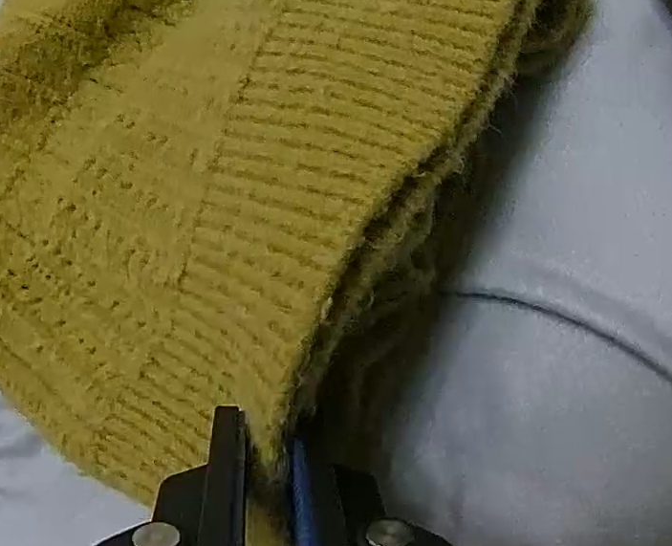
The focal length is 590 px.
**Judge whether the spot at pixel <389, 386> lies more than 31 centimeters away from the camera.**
no

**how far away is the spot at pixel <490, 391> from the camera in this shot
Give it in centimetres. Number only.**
12.5

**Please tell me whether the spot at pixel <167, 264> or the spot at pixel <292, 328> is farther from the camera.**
spot at pixel <167, 264>

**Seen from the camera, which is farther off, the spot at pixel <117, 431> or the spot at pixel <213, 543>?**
spot at pixel <117, 431>

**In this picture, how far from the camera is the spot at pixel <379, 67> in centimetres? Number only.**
12.5

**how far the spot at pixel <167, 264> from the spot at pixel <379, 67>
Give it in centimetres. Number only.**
6.8

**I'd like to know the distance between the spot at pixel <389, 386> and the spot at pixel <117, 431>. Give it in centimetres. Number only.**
6.7

